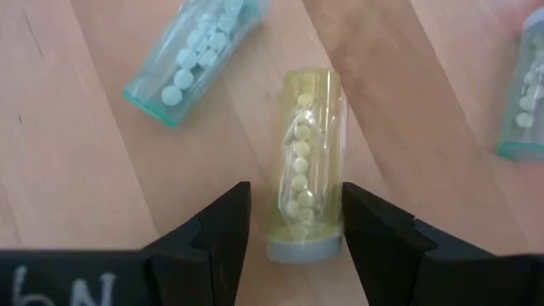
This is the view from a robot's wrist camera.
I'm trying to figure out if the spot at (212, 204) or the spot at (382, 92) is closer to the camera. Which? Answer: the spot at (212, 204)
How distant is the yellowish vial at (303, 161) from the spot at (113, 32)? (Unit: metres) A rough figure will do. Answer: 0.10 m
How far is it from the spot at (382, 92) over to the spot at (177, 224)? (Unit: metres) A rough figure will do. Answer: 0.10 m
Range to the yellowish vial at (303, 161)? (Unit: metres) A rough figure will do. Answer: 0.11 m
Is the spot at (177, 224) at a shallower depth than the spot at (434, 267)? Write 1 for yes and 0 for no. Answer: 0
